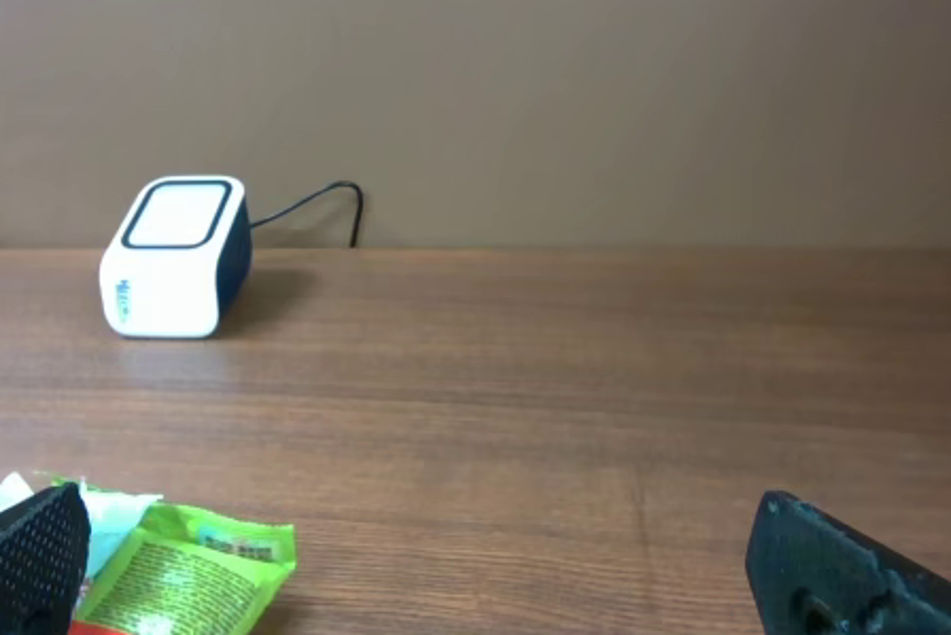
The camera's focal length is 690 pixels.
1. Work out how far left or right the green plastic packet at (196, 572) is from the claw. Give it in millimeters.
left: 87
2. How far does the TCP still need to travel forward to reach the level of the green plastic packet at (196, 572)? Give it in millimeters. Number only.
122
